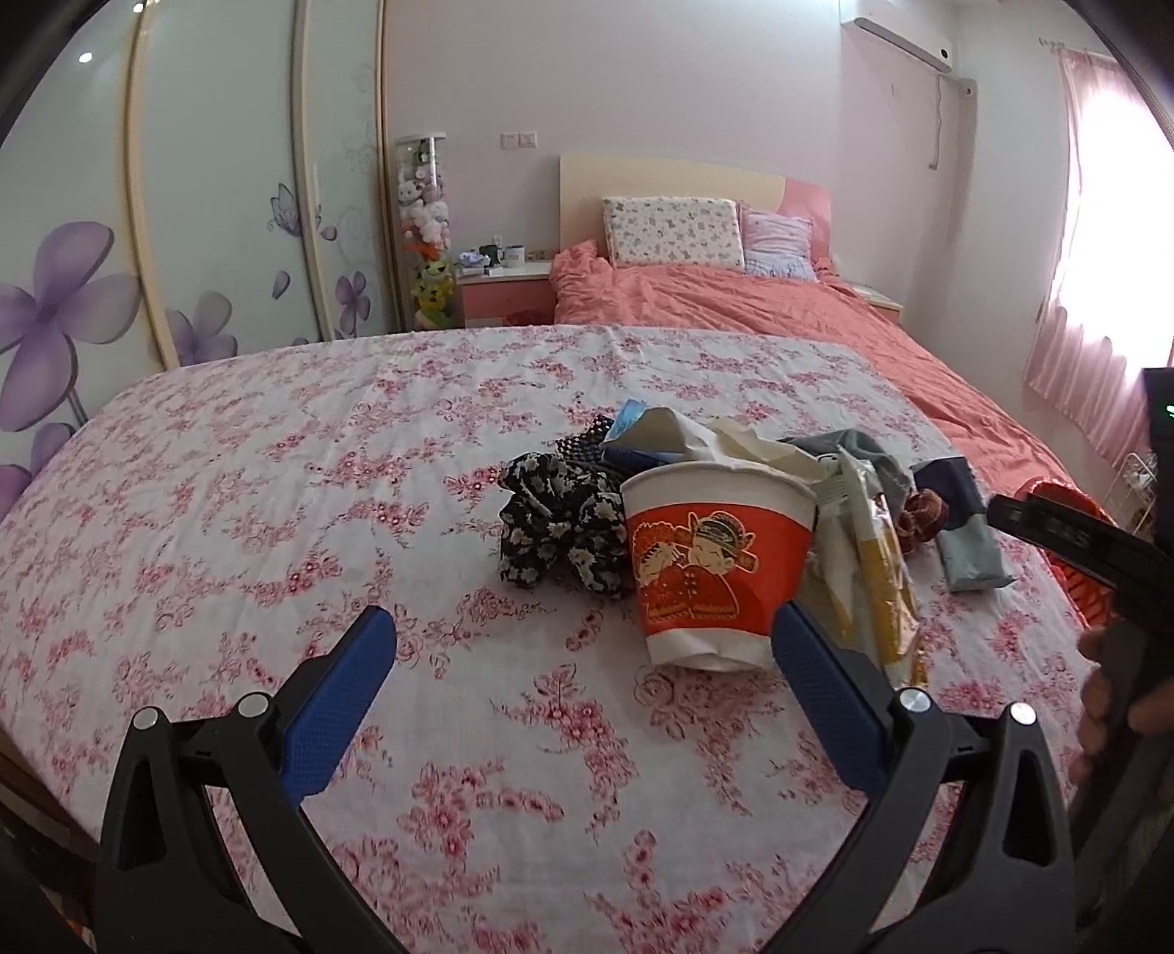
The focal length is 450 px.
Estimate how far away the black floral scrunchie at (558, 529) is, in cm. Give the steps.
Real span ≈ 5.6 cm
Edges: (502, 527), (624, 524)
Span in pixels = sqrt((624 - 502)^2 + (527 - 524)^2) = 122 px
Depth = focal length * real span / span in pixels = 450 * 5.6 / 122 = 20.7 cm
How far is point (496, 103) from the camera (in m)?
1.609
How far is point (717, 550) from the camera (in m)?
0.173
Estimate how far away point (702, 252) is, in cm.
187.3
